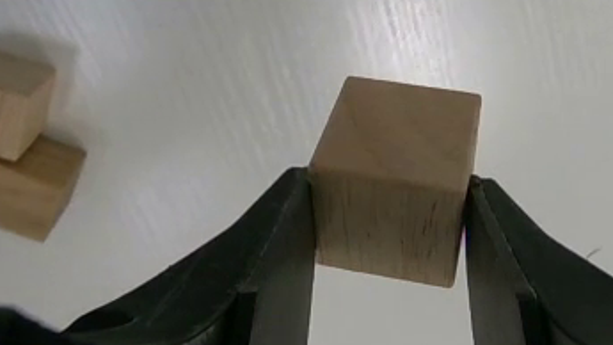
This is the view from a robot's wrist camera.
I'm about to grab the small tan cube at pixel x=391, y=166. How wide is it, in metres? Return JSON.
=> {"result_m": 0.030}
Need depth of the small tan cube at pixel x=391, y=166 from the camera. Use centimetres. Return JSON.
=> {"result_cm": 13.6}
